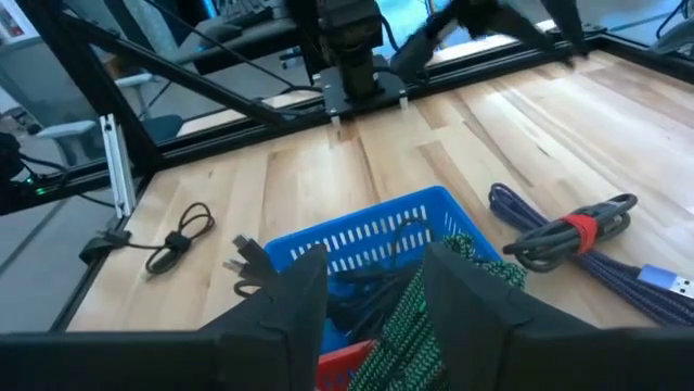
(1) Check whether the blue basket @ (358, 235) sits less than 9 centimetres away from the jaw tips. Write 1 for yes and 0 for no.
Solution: 0
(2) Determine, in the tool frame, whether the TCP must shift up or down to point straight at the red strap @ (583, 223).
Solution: The gripper should go down.
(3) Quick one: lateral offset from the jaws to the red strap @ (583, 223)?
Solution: 15.8 centimetres right, approximately.
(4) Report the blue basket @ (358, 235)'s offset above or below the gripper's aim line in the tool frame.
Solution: Shift 7.5 centimetres down.
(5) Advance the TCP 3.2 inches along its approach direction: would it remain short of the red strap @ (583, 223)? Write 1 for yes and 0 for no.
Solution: 1
